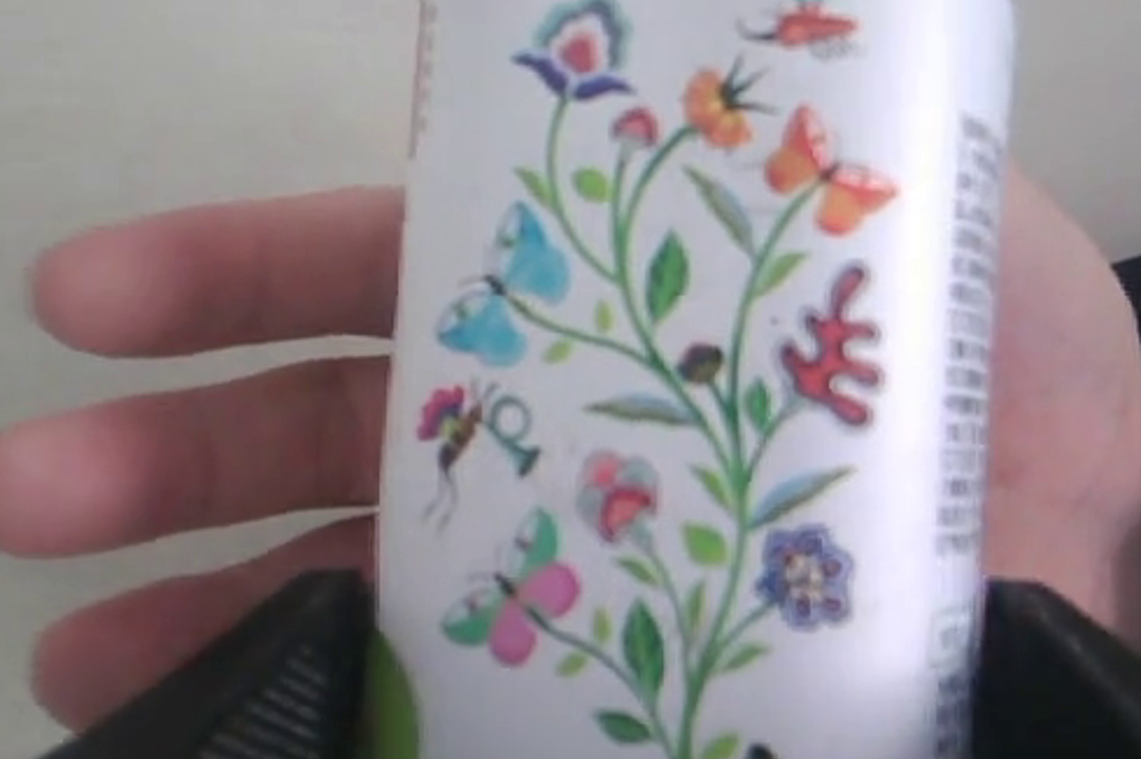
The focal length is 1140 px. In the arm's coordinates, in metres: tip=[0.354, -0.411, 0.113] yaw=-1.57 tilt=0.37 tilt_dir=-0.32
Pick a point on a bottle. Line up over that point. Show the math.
Bottle: at (681, 580)
Where the gripper would land: (688, 661)
Gap right in the picture ≈ -0.004 m
Gap up in the picture ≈ 0.014 m
Picture right, in the arm's axes = (cos(yaw), sin(yaw)) = (cos(-1.57), sin(-1.57)) = (0.001, -1.000)
Picture up, in the arm's axes = (-sin(yaw), cos(yaw)) = (1.000, 0.001)
Move = gap right · picture right + gap up · picture up = -0.004 · (0.001, -1.000) + 0.014 · (1.000, 0.001) = (0.014, 0.004) m
Goal = tip + move = (0.354, -0.411) + (0.014, 0.004) = (0.368, -0.407) m
Length of the move = √(0.014² + 0.004²) = 0.015 m
Lined up before moving (within 0.02 m)? 0.015 < 0.02, so yes
